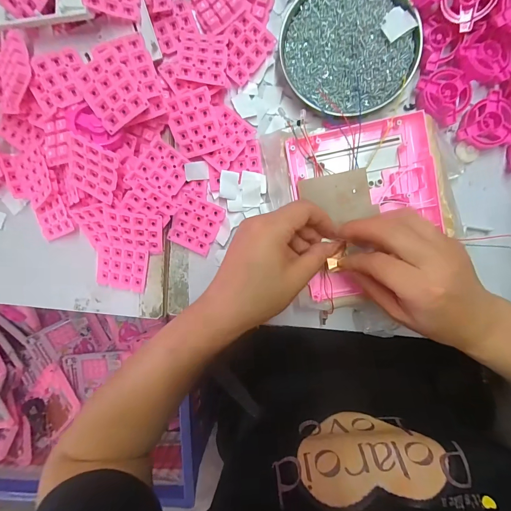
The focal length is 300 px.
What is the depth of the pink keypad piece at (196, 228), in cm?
34.3
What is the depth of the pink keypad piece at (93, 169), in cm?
30.2
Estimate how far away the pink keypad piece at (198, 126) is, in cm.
31.5
